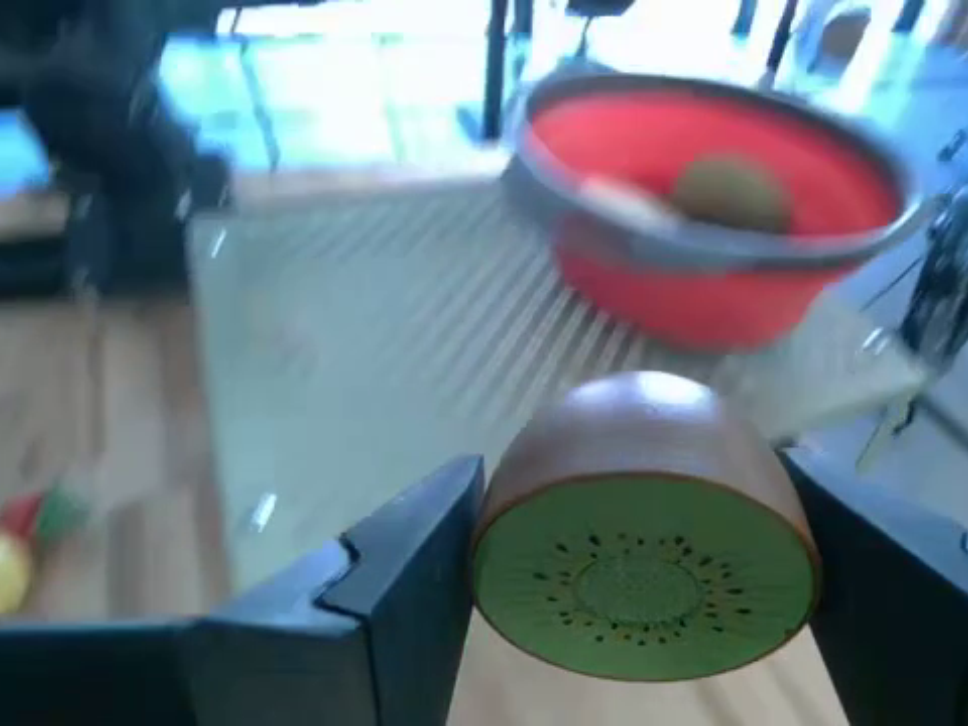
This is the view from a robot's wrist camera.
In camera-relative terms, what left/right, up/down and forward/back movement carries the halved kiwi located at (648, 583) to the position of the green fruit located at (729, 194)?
0.070m right, then 0.118m up, then 0.255m forward
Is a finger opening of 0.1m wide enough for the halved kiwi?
yes
